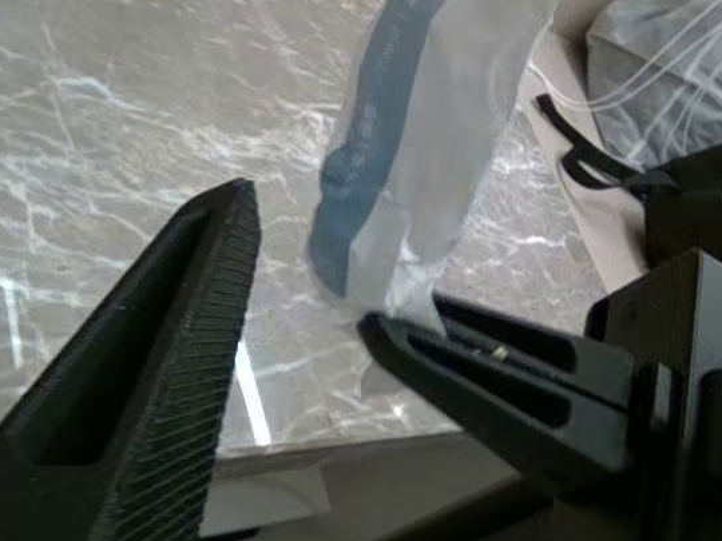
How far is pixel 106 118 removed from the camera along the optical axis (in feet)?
1.555

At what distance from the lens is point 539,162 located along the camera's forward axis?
0.838m

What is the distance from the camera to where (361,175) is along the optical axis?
7.34 inches

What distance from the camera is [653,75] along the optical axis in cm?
97.6

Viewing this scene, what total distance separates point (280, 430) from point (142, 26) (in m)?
0.261

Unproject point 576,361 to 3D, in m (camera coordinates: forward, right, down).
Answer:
(0.208, 0.053, 0.022)

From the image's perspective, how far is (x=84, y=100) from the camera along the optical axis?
47.0 centimetres

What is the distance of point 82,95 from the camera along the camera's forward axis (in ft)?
1.546

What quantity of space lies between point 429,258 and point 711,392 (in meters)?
0.076

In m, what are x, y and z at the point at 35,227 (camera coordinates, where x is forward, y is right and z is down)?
(0.411, -0.147, -0.020)

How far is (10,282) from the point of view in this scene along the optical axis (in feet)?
1.274

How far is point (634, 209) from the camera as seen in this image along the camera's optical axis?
0.959 m

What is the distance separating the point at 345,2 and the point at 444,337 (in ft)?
1.906

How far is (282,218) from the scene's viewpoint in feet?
1.748

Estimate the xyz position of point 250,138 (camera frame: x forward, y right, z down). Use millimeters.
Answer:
(552, -68, -84)

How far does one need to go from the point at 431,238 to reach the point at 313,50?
1.623 ft
